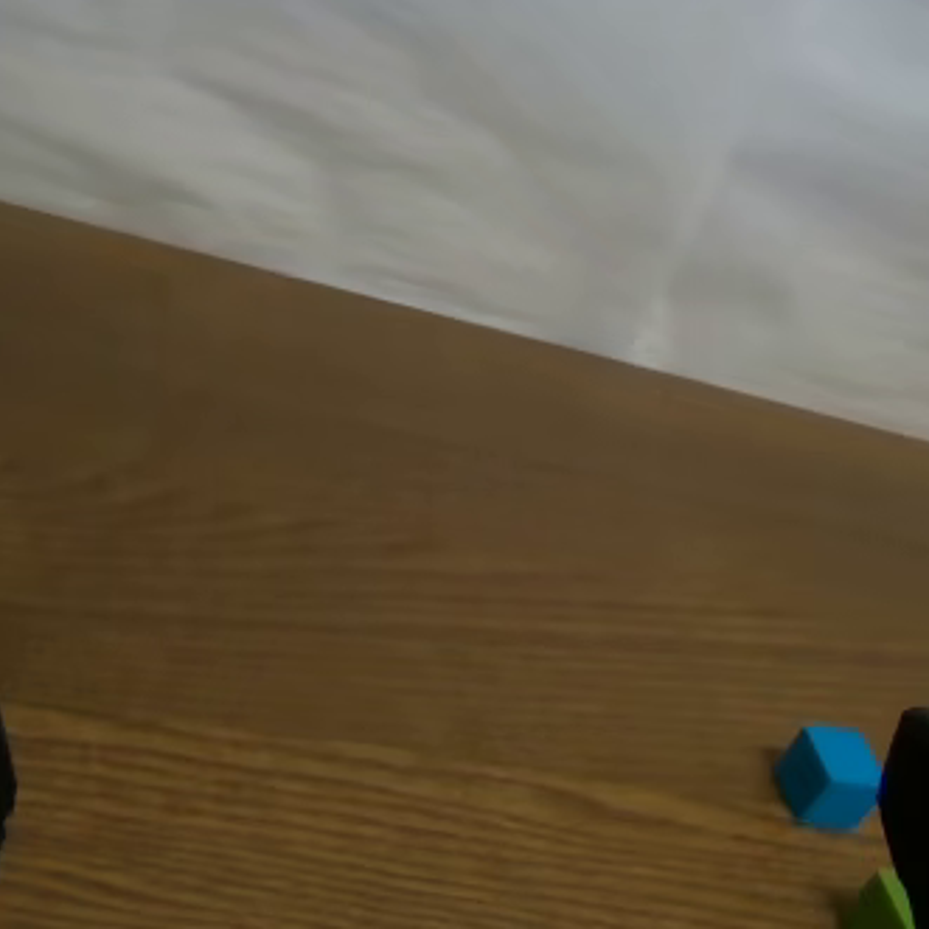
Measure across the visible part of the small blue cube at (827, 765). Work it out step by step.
Physical span ≈ 3.7 cm
Endpoints: (827, 728), (827, 829)
Apparent span = 829 − 728 = 101 px
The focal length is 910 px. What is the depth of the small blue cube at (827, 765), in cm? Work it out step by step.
Depth = focal length × physical span / apparent span = 910 × 3.7 / 101 = 33.3 cm
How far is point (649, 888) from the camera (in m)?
0.298
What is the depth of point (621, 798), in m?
0.326
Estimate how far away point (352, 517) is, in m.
0.418
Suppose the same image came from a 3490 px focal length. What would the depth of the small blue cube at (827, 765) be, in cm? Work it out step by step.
Depth = focal length × physical span / apparent span = 3490 × 3.7 / 101 = 127.9 cm
